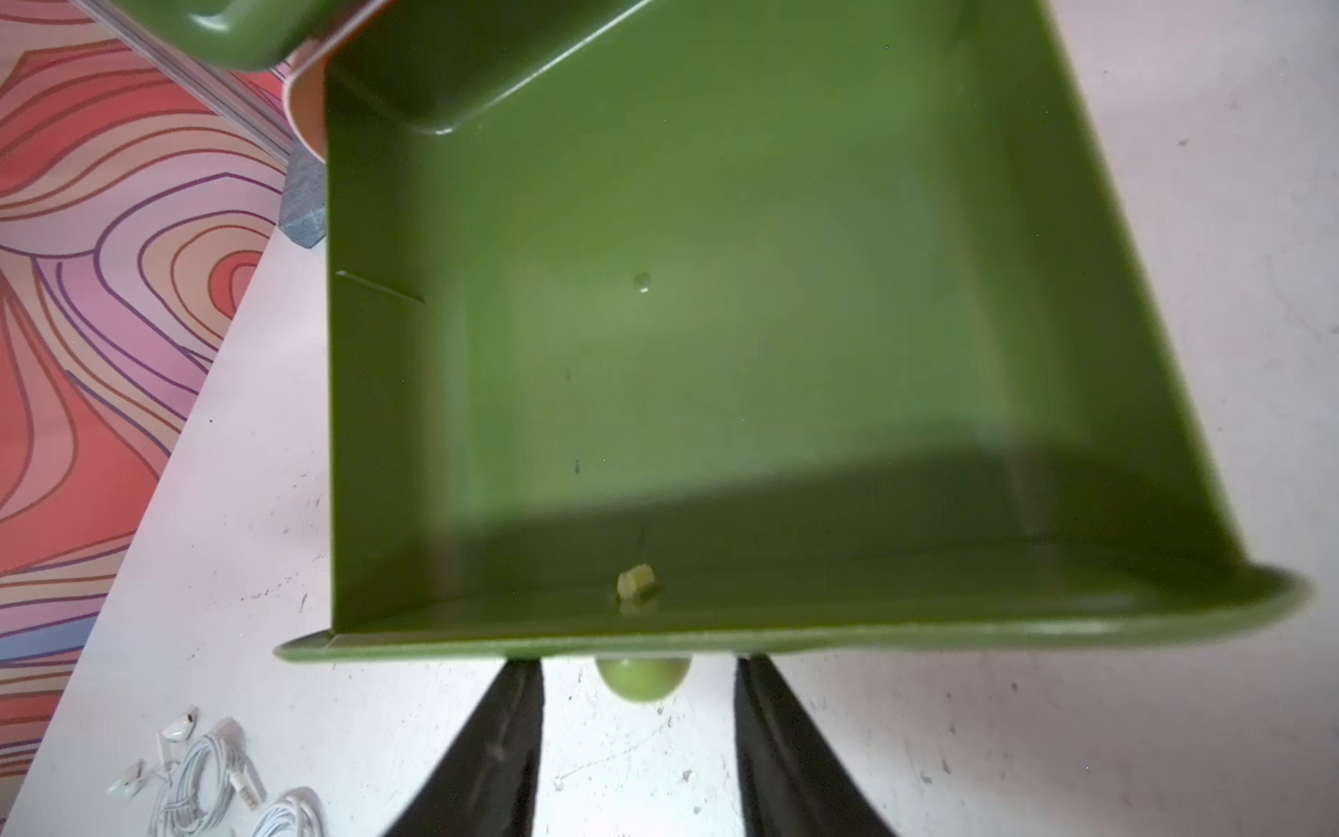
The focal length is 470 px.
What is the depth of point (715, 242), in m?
0.13
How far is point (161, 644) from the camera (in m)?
0.37
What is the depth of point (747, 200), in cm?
13.1
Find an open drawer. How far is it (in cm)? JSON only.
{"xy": [724, 327], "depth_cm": 13.0}
